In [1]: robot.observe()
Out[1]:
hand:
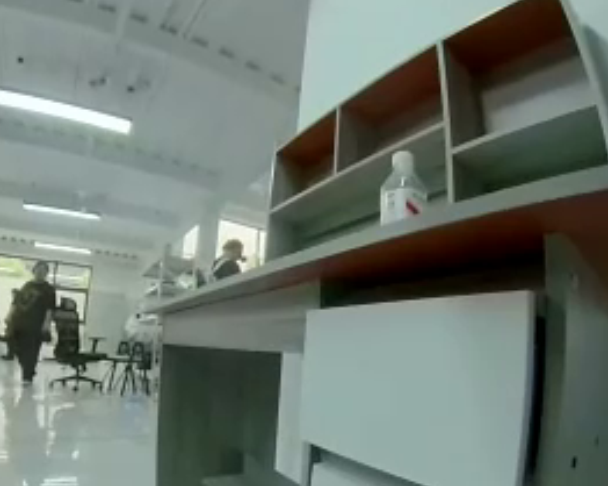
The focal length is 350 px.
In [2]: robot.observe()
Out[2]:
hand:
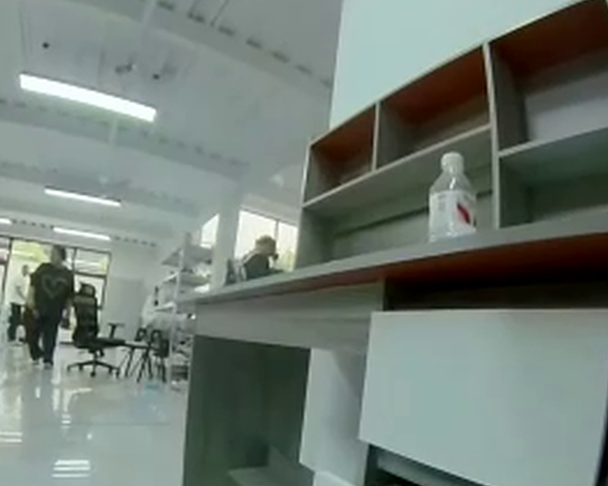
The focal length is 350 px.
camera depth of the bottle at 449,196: 0.48 meters
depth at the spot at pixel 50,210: 4.43 meters
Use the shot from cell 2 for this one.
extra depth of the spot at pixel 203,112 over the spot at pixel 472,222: 3.14 meters
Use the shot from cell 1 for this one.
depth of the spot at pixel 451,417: 0.17 meters
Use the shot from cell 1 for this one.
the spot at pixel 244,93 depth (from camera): 2.98 meters
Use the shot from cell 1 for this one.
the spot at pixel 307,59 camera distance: 1.43 meters
